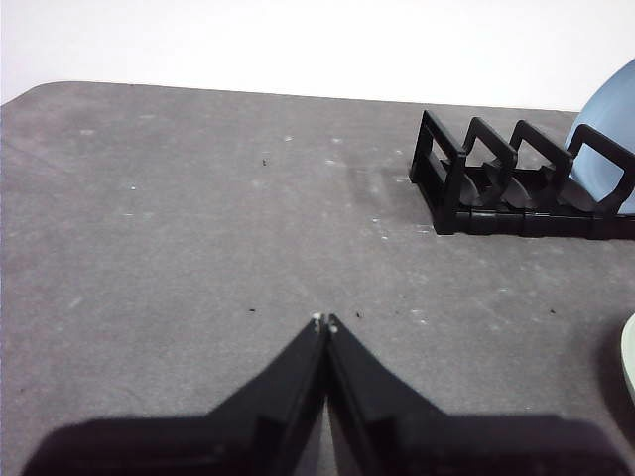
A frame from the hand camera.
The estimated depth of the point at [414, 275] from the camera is 35.5cm.
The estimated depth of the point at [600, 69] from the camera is 76.9cm.
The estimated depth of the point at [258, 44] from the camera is 68.8cm.
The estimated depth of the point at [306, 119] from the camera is 63.0cm.
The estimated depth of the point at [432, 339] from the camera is 29.8cm.
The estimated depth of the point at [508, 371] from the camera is 28.1cm.
